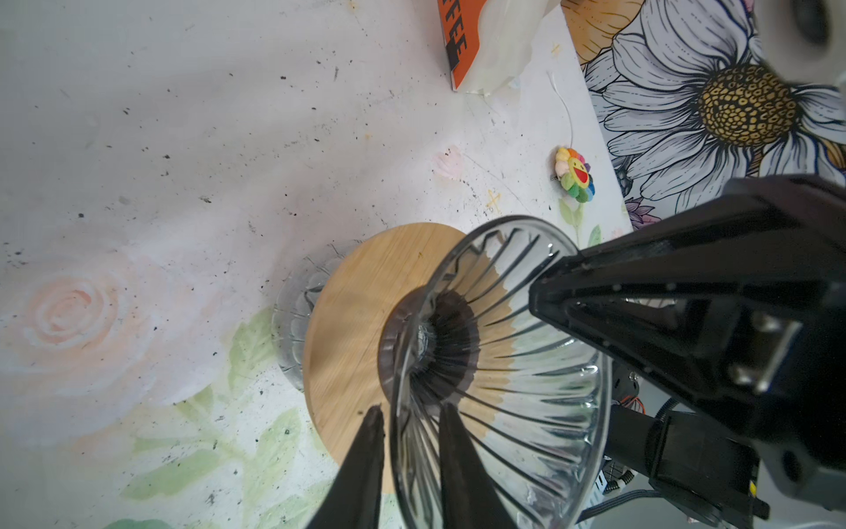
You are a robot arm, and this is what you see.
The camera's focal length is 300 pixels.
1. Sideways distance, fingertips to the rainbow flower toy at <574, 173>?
20.4cm right.
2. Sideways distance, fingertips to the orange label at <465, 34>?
5.1cm right.
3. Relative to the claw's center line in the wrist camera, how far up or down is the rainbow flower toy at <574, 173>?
0.7cm up.
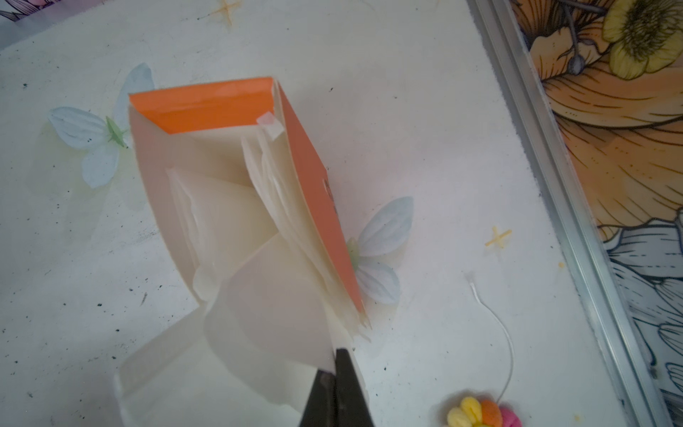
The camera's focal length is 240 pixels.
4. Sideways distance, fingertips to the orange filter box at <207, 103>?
4.4cm left.
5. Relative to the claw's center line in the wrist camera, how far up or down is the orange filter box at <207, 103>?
8.6cm up.
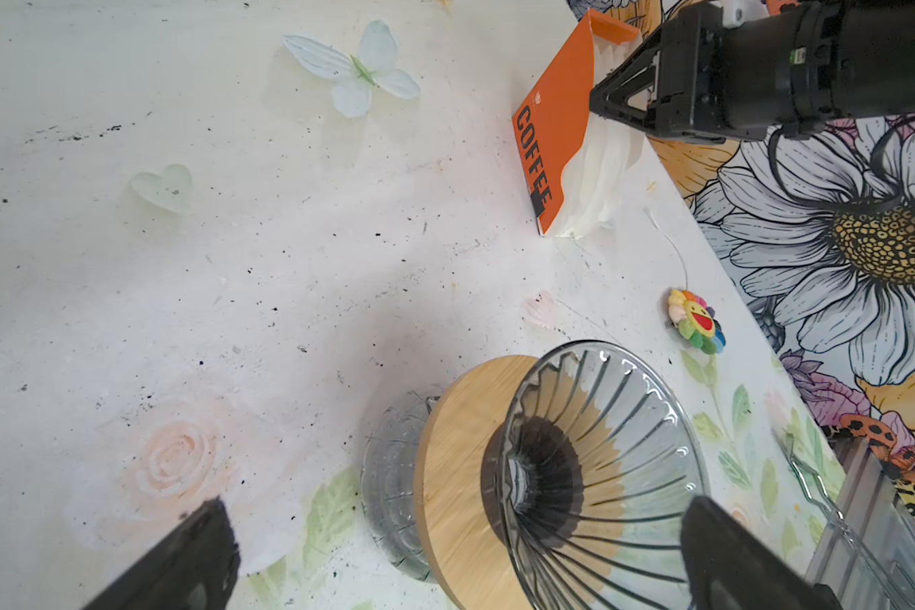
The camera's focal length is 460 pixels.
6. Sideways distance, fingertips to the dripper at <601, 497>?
7.3cm right.
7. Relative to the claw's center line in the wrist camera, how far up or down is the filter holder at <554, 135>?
0.2cm up.
